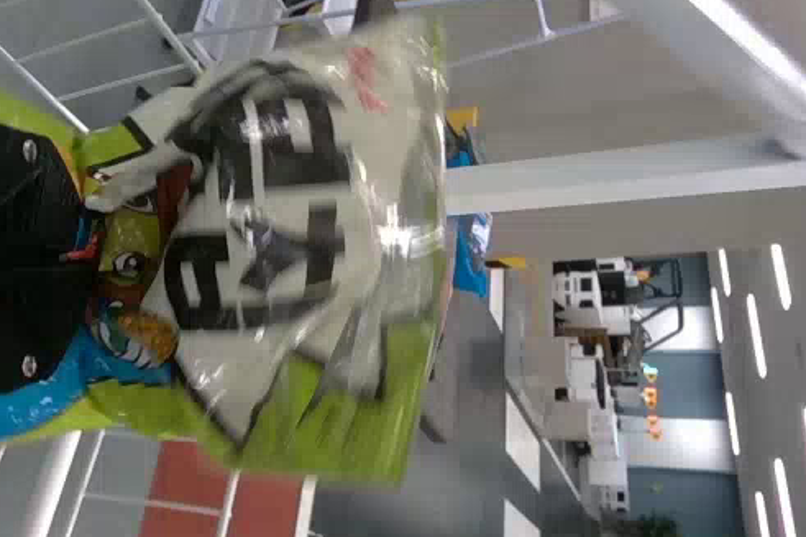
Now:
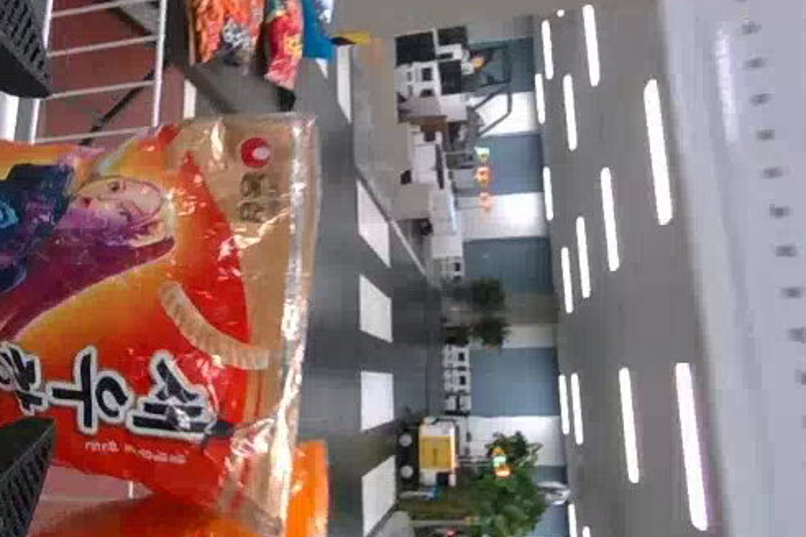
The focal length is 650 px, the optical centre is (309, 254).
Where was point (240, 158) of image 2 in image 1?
out of view
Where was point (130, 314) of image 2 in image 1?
out of view
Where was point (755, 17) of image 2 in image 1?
out of view
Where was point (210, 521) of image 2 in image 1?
out of view
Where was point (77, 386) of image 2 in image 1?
out of view
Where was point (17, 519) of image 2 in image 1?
on the gripper
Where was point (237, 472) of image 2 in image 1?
out of view
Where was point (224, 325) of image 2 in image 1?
out of view
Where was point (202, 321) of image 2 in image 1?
out of view
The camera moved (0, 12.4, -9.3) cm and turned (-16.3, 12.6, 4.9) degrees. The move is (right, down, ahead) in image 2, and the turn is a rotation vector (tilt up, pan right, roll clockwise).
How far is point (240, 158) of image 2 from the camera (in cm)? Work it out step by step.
In image 1: out of view, so can't triangulate
Estimated depth ~ 26.9 cm
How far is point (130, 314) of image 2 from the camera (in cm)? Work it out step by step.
In image 1: out of view, so can't triangulate
Estimated depth ~ 23.2 cm
